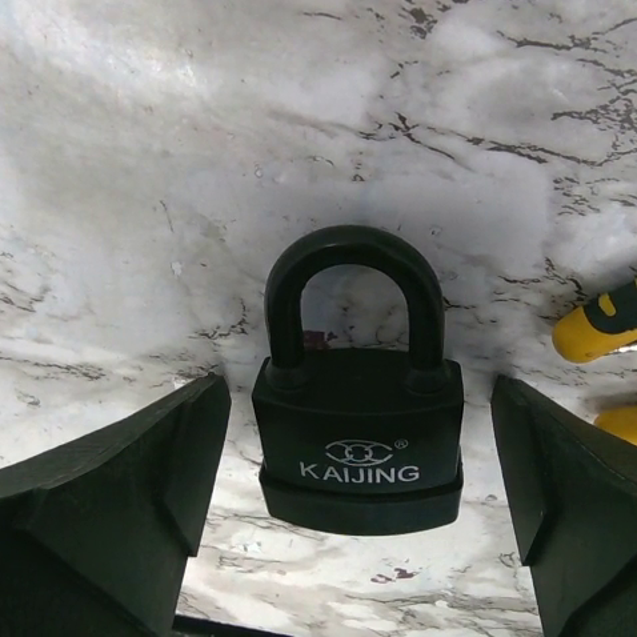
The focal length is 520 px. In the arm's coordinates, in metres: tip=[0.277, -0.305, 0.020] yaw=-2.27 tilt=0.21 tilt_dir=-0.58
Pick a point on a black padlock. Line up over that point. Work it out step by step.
Black padlock: at (359, 424)
Spot straight below the gripper: (359, 389)
Gap right in the picture: about 0.002 m
Gap up in the picture: about 0.011 m, ignoring height (the point only appears below the landing spot because of the viewpoint)
Picture right, in the arm's axes = (cos(yaw), sin(yaw)) = (cos(-2.27), sin(-2.27)) = (-0.644, -0.765)
Picture up, in the arm's axes = (-sin(yaw), cos(yaw)) = (0.765, -0.644)
Move = gap right * picture right + gap up * picture up = 0.002 * (-0.644, -0.765) + 0.011 * (0.765, -0.644) = (0.007, -0.009) m
Target = tip + move = (0.277, -0.305) + (0.007, -0.009) = (0.284, -0.314) m
Distance to move = sqrt(0.007^2 + (-0.009)^2) = 0.011 m
Lined up already (within 0.02 m)? 0.011 < 0.02, so yes
